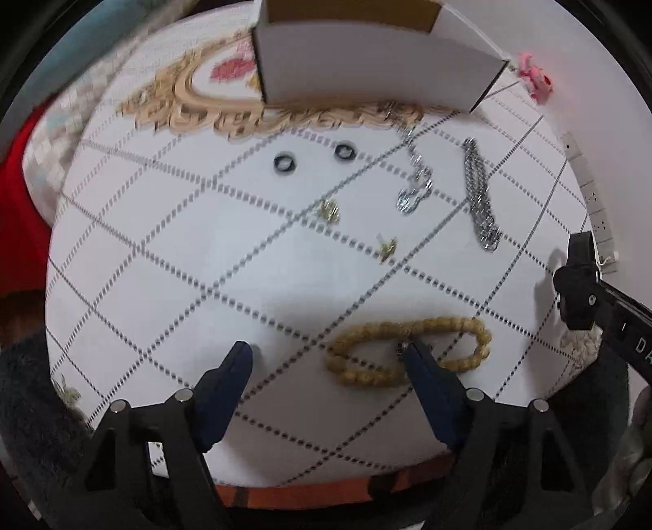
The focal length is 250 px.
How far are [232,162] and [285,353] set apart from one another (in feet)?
0.391

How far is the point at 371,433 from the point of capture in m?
0.120

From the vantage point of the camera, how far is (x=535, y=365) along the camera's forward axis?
13.2cm

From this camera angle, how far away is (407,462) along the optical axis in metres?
0.118

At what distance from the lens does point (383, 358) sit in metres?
0.127

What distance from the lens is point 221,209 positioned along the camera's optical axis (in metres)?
0.133

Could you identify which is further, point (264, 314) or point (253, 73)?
point (253, 73)

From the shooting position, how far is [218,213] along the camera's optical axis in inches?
5.23

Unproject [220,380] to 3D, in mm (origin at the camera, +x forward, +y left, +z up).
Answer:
(80, 39, -38)

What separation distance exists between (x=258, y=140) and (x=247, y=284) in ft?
0.310

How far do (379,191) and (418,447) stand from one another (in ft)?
0.518

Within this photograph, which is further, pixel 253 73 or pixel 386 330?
pixel 253 73

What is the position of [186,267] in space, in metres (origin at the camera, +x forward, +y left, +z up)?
(0.127, 0.081, 0.006)

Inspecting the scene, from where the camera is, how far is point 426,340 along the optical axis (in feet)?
0.426

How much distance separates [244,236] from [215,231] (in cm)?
1.8

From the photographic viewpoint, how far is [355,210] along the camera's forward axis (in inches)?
5.44
